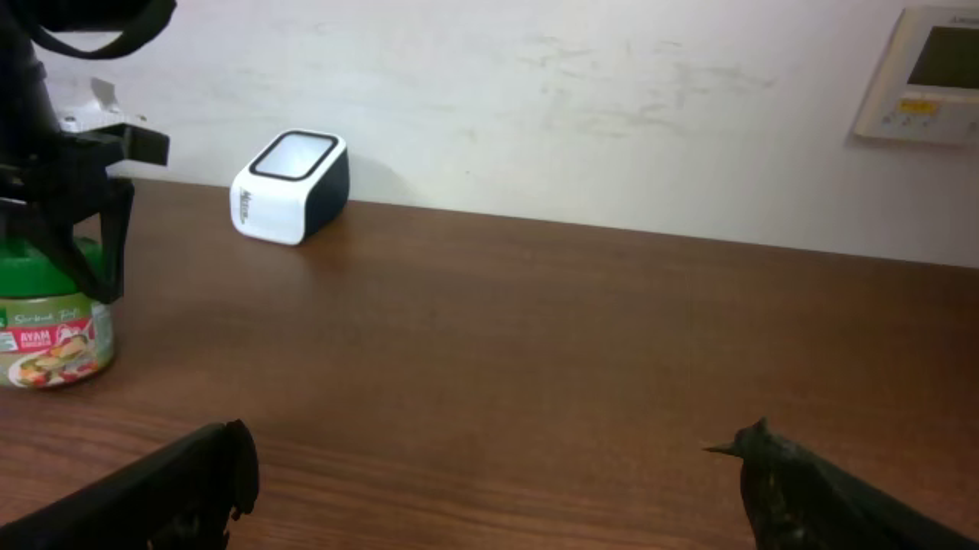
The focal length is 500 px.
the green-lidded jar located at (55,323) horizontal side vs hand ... Left
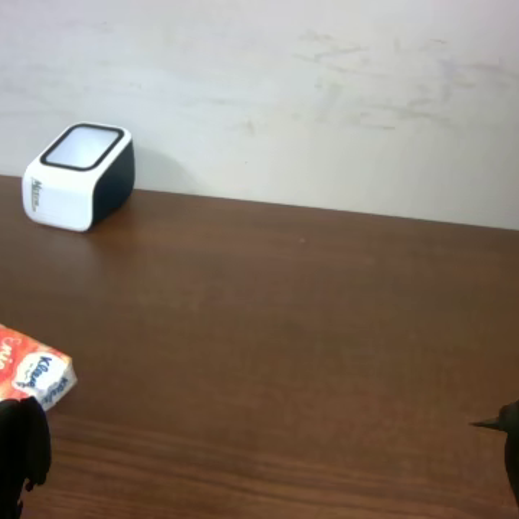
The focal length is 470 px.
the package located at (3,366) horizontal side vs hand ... Left
